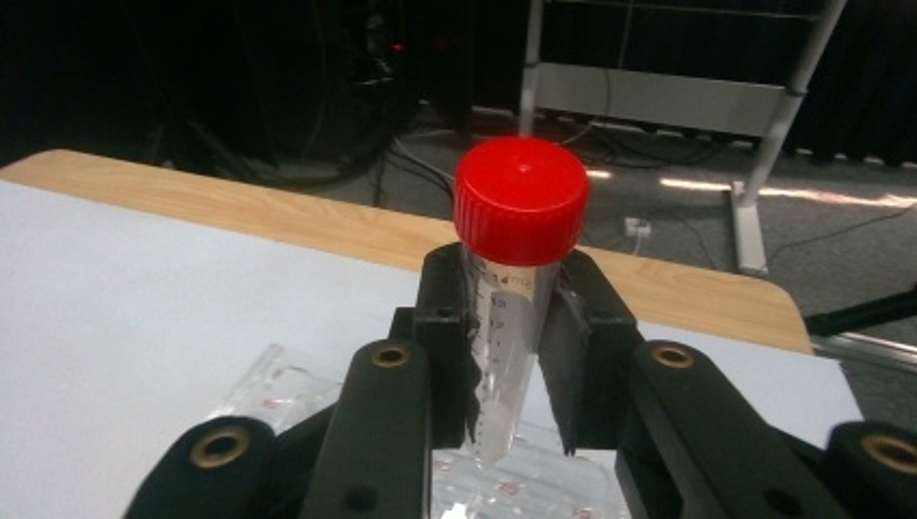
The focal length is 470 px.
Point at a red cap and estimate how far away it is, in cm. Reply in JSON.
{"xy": [520, 182], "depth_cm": 6.0}
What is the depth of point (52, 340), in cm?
30.2
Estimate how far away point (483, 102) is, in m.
2.109
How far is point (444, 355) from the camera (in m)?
0.075
